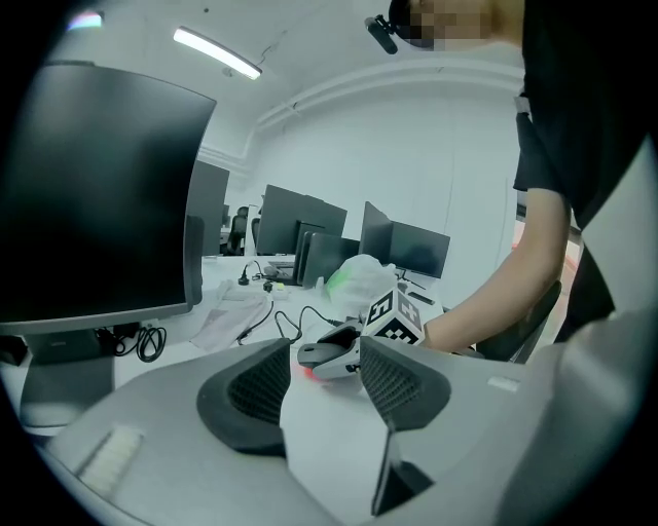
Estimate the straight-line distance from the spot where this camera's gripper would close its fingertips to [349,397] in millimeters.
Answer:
222

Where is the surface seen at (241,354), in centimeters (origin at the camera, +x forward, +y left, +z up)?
(7.7, 5.2, -5.5)

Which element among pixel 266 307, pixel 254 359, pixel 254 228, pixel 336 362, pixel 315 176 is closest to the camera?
pixel 254 359

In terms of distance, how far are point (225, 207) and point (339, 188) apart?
7.793 ft

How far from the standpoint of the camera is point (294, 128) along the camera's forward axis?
2203mm

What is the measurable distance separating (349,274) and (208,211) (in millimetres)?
548

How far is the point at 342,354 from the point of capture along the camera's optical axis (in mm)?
231

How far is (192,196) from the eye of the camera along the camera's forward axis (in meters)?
0.378

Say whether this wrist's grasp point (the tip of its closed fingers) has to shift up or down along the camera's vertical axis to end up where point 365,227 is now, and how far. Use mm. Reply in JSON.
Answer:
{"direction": "up", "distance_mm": 211}

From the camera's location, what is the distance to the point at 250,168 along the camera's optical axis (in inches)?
111.48

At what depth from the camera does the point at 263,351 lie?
0.281 feet

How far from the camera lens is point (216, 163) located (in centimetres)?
228.4

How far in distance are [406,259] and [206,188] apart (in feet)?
4.225

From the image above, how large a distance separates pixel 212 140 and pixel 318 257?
3.073 metres

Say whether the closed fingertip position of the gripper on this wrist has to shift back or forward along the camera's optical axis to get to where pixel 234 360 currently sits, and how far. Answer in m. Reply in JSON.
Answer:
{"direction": "back", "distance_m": 0.040}

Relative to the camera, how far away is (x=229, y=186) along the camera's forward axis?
8.899 ft

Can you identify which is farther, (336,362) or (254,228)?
(254,228)

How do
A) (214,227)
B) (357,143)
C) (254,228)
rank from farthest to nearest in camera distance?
1. (357,143)
2. (254,228)
3. (214,227)

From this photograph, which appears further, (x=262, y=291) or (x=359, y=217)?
(x=359, y=217)

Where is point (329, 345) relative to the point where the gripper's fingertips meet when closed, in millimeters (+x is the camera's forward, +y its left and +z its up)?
(178, 6, -114)

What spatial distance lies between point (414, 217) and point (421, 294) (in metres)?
0.737

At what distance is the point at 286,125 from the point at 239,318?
345.1cm

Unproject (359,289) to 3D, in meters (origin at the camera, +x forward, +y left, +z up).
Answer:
(0.497, -0.101, -0.088)

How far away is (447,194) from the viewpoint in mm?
1108

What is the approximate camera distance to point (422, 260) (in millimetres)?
1139

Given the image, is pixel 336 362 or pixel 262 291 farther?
pixel 262 291

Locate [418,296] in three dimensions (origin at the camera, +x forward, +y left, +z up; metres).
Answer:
(0.889, -0.572, -0.215)
